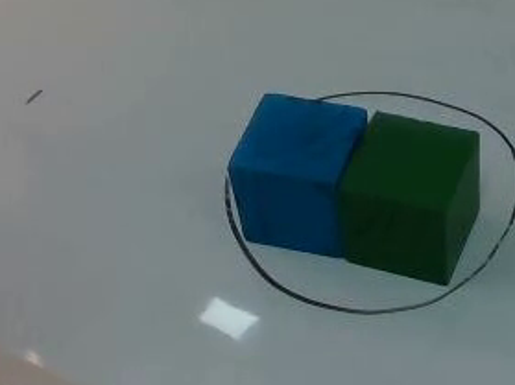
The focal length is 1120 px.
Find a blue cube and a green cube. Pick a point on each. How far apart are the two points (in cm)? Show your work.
Blue cube: at (290, 159), depth ≈ 48.0 cm
Green cube: at (408, 192), depth ≈ 46.6 cm
Gap in the image plane ≈ 5.3 cm
Depth gap = 48.0 - 46.6 = 1.4 cm
Distance = sqrt(gap in the image plane^2 + depth gap^2) = sqrt(5.3^2 + 1.4^2) = 5.5 cm
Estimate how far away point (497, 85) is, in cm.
58.8
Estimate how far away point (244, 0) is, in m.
0.647
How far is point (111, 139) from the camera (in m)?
0.574
